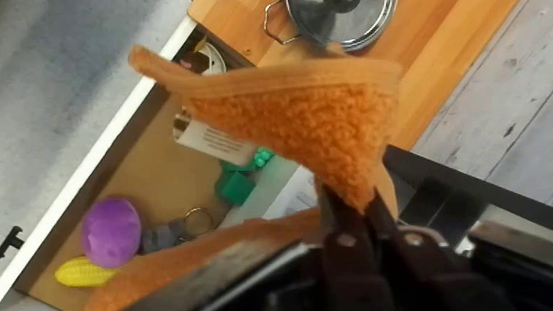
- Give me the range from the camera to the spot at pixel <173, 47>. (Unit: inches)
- Somewhere near 18 inches.
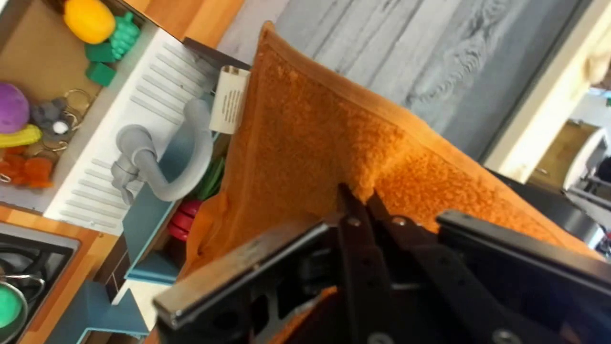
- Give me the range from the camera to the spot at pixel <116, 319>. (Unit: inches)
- Somewhere near 20 inches.
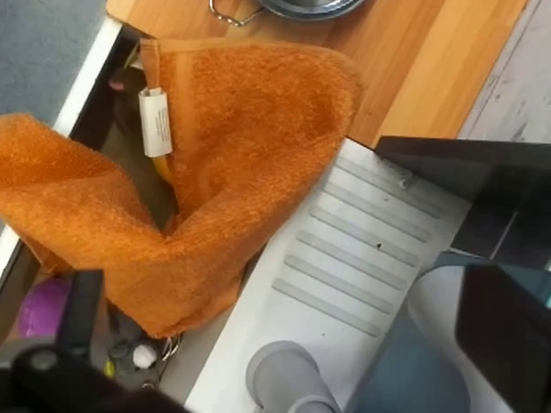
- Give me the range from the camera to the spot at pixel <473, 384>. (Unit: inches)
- Somewhere near 11 inches.
